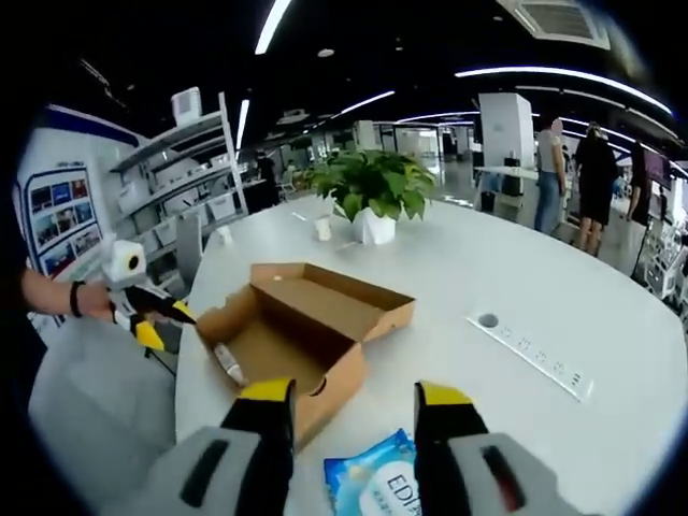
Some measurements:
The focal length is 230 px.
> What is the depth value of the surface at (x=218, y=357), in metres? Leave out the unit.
0.344
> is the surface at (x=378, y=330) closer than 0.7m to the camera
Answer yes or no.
yes
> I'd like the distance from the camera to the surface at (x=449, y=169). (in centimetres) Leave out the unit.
485.8
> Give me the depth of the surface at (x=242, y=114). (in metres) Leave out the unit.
3.396
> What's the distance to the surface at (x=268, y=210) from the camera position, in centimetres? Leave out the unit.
156.5
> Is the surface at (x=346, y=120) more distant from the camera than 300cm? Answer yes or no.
yes
